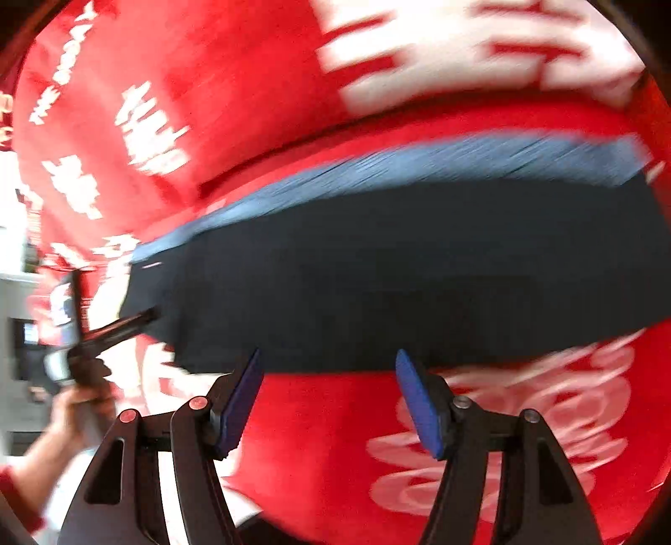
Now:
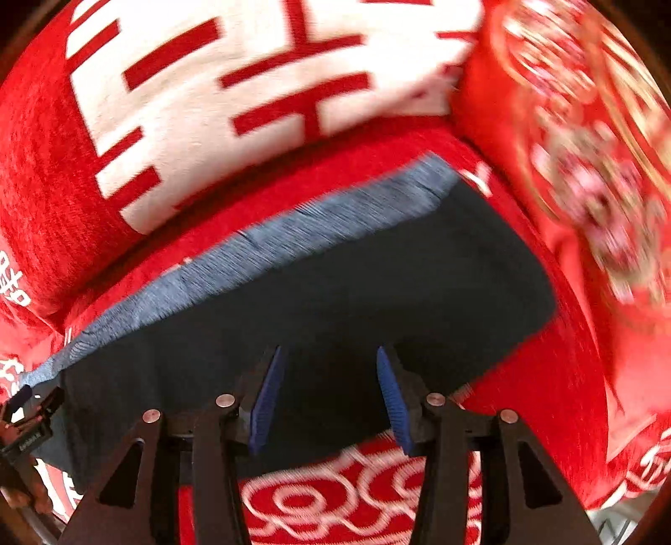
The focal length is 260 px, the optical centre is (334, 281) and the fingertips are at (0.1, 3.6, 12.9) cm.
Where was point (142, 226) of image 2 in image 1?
[358, 108]
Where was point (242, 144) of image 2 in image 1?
[482, 66]
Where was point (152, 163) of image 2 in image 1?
[393, 51]
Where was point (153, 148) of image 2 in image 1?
[400, 38]
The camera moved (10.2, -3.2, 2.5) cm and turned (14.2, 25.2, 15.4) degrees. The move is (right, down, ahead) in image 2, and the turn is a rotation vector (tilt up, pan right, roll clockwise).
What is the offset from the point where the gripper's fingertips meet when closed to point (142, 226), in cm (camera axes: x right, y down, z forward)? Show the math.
Same point in image 1: (358, 108)
Lens distortion: too large to triangulate
Estimated depth: about 20.3 cm
Right of the camera: about -19.3 cm
Down from the camera: about -5.6 cm
From the fingertips = (right, down, depth) - fingertips = (-19.3, -5.6, 20.3) - (0.1, 3.6, 12.9) = (-19.4, -9.2, 7.4) cm
Would closing now pinch that exact spot? no
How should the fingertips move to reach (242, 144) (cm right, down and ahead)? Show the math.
Same point in image 1: (482, 66)
Lens distortion: too large to triangulate
Estimated depth: about 19.1 cm
Right of the camera: about -8.0 cm
Down from the camera: about -11.9 cm
From the fingertips = (right, down, depth) - fingertips = (-8.0, -11.9, 19.1) - (0.1, 3.6, 12.9) = (-8.1, -15.5, 6.2) cm
Would closing now pinch that exact spot? no
